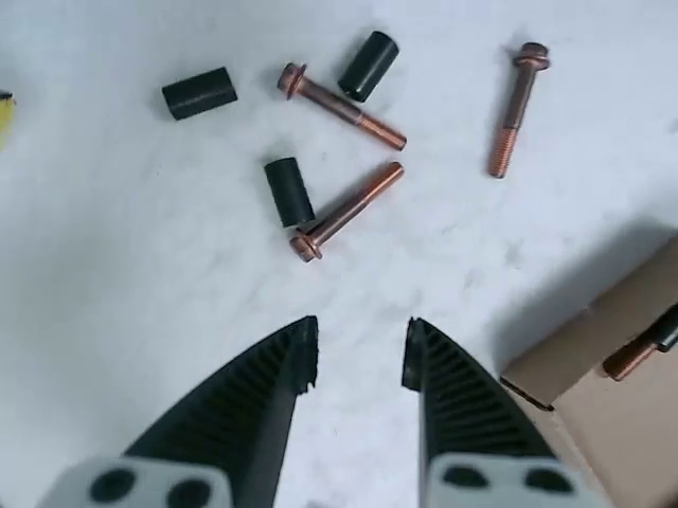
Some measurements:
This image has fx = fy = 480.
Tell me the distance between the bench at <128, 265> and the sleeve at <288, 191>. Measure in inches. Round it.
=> 4 in
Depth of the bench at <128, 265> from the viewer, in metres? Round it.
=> 0.25 m
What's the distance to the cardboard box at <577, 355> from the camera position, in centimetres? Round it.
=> 24 cm
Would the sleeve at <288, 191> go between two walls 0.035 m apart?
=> yes
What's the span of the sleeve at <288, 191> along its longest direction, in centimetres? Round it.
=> 3 cm
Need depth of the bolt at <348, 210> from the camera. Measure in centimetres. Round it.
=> 25 cm
